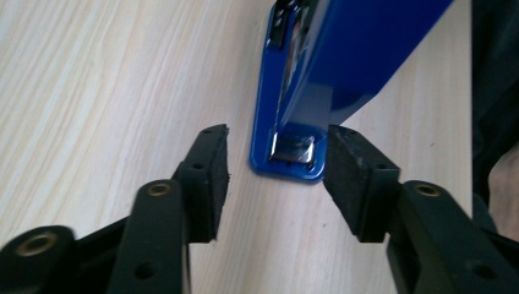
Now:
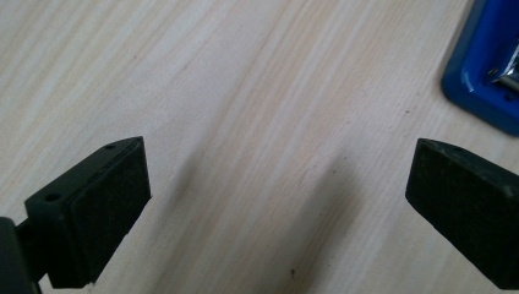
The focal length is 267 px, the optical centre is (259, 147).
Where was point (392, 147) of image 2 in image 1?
[225, 226]
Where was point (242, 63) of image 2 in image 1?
[97, 204]
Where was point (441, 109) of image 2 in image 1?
[254, 183]
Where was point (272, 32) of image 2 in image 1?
[114, 173]
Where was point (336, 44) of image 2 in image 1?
[164, 164]
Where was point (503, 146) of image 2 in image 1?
[306, 193]
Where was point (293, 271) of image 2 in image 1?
out of view
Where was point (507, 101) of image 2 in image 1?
[287, 167]
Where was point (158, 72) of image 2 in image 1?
hidden
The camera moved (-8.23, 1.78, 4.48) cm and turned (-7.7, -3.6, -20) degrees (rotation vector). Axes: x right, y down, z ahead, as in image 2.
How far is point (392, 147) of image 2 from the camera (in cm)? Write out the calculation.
Same point in image 1: (225, 226)
Lens distortion: small
Corrected for the turn = (225, 226) rotated by (7.7, 3.6, 20) degrees = (224, 176)
Disparity in x = 224 - 392 = -168 px
Pixels from centre = 224 - 259 = -35 px
Depth = (focal length * move right - pixels from centre * move ahead) / disparity = (267 * (-8.23) - (-35) * 4.48) / (-168) = (-2197.41 - (-156.8)) / (-168) = -2040.61 / (-168) = 12.1 cm
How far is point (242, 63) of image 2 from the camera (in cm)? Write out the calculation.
Same point in image 1: (97, 204)
Lens distortion: small
Corrected for the turn = (97, 204) rotated by (7.7, 3.6, 20) degrees = (117, 113)
Disparity in x = 117 - 242 = -125 px
Pixels from centre = 117 - 259 = -142 px
Depth = (focal length * move right - pixels from centre * move ahead) / disparity = (267 * (-8.23) - (-142) * 4.48) / (-125) = (-2197.41 - (-636.16)) / (-125) = -1561.25 / (-125) = 12.5 cm
